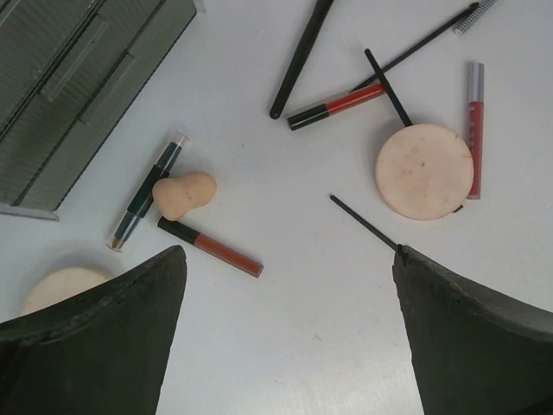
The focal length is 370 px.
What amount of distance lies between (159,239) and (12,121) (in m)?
0.15

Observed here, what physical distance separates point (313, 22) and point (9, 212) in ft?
1.03

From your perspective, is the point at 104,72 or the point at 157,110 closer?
the point at 104,72

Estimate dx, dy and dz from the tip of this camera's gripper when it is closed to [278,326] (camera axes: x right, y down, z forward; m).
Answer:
(-0.003, 0.090, 0.189)

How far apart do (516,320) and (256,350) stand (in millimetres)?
293

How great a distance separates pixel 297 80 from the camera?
365mm

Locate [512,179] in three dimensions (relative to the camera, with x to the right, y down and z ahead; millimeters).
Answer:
(228, -27, 346)

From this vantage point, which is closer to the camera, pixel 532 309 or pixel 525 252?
pixel 532 309

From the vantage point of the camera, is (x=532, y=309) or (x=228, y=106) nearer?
(x=532, y=309)

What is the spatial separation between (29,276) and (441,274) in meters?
0.37

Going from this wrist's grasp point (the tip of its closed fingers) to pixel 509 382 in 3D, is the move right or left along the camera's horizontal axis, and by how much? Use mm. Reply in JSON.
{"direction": "right", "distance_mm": 39}

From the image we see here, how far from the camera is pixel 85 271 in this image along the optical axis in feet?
1.07

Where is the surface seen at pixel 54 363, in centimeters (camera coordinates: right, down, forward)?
(-4.0, 2.8, 6.9)

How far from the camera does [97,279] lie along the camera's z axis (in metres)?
0.32

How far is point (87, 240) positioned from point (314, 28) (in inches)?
11.68

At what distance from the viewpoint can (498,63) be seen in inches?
14.17

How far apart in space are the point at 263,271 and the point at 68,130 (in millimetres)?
201

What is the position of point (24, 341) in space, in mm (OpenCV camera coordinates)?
(-41, 22, 61)

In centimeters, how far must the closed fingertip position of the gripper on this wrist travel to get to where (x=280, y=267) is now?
19.8

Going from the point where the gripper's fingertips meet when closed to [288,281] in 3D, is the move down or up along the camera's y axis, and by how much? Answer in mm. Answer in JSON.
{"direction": "down", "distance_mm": 50}

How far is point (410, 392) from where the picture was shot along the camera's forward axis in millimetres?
328

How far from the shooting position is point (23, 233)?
355mm

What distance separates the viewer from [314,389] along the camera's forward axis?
33.1cm

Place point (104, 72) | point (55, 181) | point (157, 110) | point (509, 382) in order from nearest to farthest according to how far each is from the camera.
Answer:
1. point (509, 382)
2. point (104, 72)
3. point (55, 181)
4. point (157, 110)

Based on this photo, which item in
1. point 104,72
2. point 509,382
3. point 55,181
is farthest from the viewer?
point 55,181

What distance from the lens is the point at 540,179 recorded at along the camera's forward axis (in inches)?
13.60

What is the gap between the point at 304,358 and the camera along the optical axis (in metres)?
0.33
